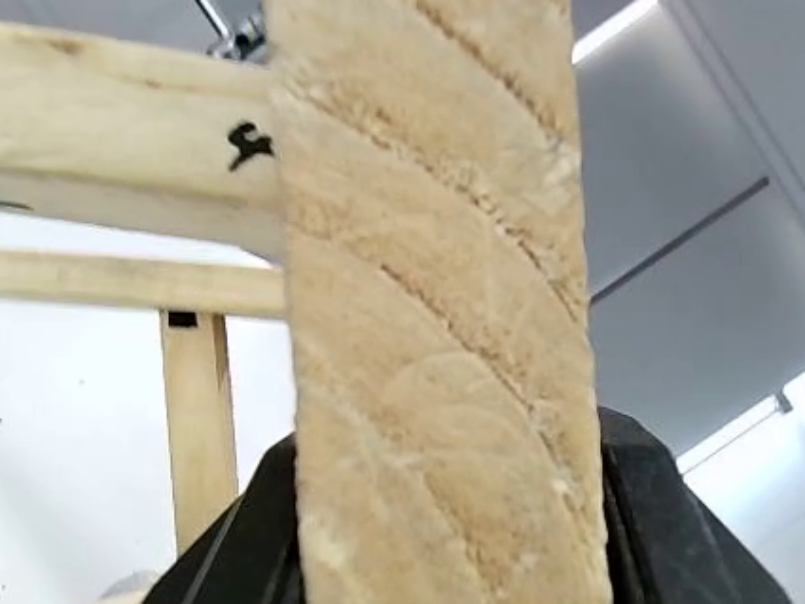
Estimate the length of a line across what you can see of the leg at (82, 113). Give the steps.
Physical size: about 2.7 cm
Edges: (63, 218), (96, 36)
Size in the image = sqrt((96 - 63)^2 + (218 - 36)^2) = 185 px
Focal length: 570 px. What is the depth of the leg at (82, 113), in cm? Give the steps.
Depth = focal length * physical size / size in the image = 570 * 2.7 / 185 = 8.3 cm
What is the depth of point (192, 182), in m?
0.075
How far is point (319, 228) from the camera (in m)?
0.061
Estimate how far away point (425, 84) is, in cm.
6.1
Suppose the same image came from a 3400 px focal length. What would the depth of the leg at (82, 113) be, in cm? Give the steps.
Depth = focal length * physical size / size in the image = 3400 * 2.7 / 185 = 49.6 cm
